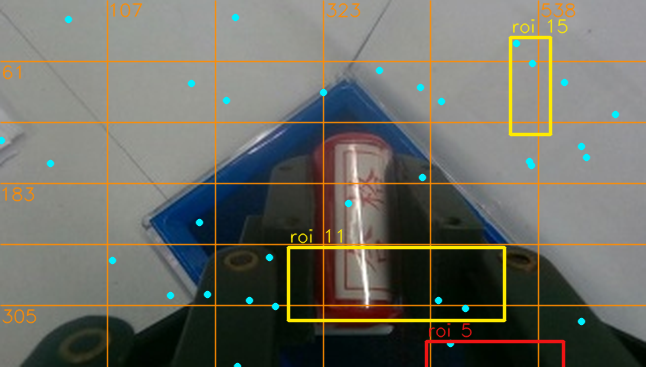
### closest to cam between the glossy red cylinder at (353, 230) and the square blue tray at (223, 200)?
glossy red cylinder

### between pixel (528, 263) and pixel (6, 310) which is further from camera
pixel (6, 310)

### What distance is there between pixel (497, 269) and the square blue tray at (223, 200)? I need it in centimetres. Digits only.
8.8

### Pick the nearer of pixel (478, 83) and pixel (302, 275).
pixel (302, 275)

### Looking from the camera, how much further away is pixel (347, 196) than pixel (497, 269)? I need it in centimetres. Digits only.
2.0

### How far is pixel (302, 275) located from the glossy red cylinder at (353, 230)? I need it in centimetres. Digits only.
1.6

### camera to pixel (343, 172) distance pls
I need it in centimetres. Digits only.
9.1

